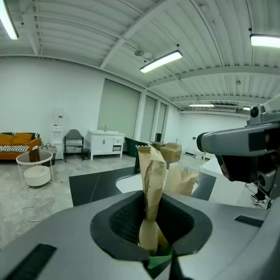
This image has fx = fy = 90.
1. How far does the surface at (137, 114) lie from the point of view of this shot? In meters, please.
4.27
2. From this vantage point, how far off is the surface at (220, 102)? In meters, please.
3.83
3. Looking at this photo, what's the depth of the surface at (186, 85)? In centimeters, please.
336
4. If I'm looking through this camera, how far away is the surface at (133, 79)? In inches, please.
136
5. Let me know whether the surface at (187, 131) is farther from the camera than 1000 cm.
no
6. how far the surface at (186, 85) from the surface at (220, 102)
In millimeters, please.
2360
